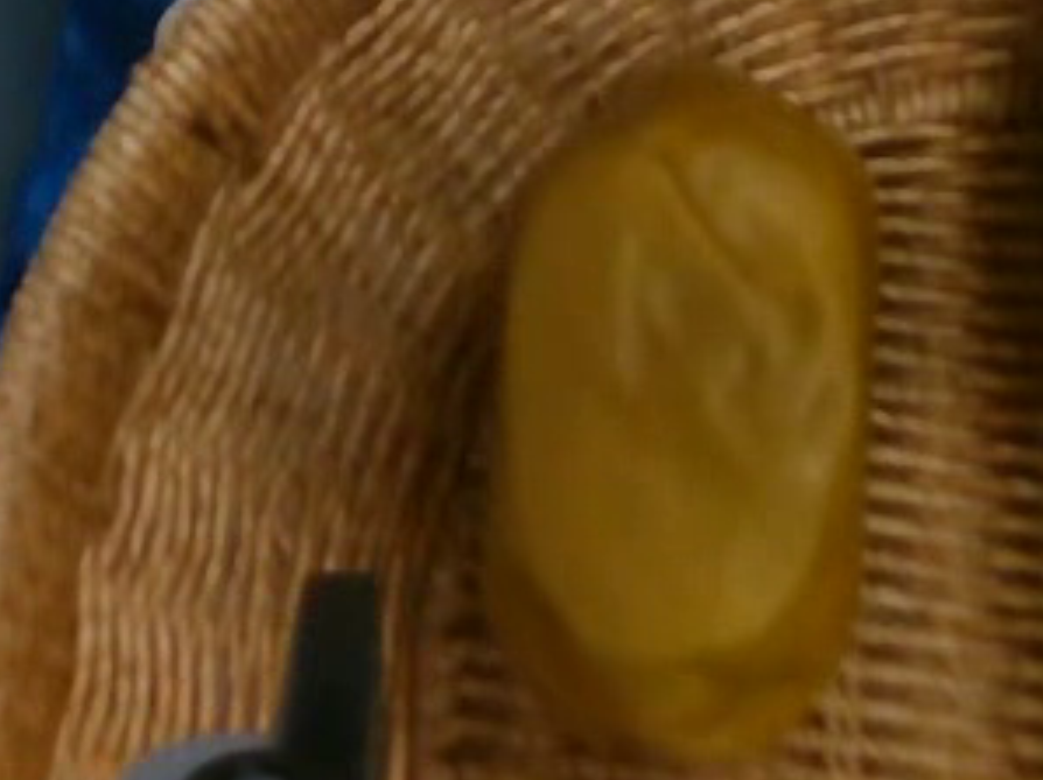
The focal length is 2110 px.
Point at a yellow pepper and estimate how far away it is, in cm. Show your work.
Location: (691, 274)
Opposite edges: (656, 750), (711, 74)
Apparent span = sqrt((711 - 656)^2 + (750 - 74)^2) = 678 px
True span: about 8.9 cm
Depth = focal length * true span / apparent span = 2110 * 8.9 / 678 = 27.7 cm
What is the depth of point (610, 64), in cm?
31.0
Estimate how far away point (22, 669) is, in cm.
26.0
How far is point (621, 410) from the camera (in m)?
0.26
